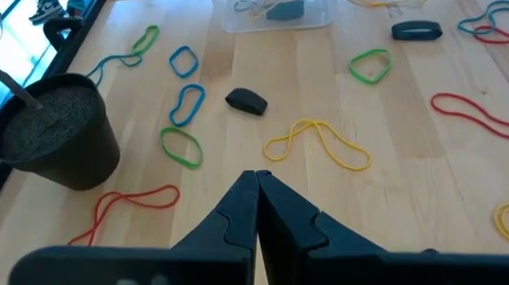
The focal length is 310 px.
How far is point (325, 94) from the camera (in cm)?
38.9
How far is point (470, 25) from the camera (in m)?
0.415
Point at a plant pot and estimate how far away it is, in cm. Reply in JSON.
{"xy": [54, 141], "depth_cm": 30.9}
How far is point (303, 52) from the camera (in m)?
0.443
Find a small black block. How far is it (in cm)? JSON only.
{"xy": [243, 99], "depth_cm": 38.7}
